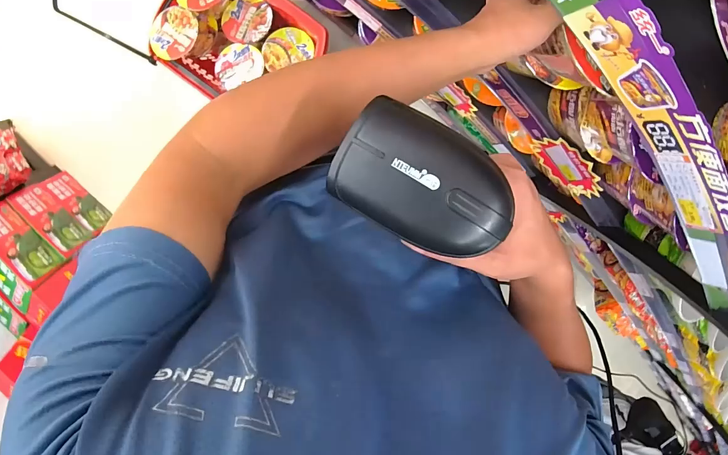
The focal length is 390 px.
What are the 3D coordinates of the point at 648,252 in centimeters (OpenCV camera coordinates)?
(46.4, 3.6, 50.0)

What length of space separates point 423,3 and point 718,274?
0.498m

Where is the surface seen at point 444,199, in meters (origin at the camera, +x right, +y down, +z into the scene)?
(0.041, -0.014, 0.194)

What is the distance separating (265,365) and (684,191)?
36.3 cm

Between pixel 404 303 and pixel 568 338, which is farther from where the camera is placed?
pixel 568 338

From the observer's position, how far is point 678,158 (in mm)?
237

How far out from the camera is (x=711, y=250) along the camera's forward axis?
278mm

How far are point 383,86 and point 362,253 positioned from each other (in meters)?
0.124

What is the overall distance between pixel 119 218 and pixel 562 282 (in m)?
0.329

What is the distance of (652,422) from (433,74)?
0.846 m

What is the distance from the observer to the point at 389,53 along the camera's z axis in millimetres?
264

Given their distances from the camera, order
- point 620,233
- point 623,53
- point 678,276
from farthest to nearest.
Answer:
point 620,233 > point 678,276 > point 623,53

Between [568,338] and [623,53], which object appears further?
[568,338]

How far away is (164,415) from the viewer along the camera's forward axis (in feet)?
0.431

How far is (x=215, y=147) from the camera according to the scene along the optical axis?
0.240 metres

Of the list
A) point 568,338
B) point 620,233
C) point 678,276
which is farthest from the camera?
point 620,233

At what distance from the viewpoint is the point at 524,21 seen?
0.868 feet

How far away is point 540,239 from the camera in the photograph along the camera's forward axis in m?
0.237

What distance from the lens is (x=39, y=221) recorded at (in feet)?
2.861

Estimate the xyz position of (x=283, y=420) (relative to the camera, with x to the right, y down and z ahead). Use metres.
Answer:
(-0.037, 0.085, 0.152)

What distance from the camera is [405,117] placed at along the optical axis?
0.196 m

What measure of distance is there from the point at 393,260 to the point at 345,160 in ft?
0.367
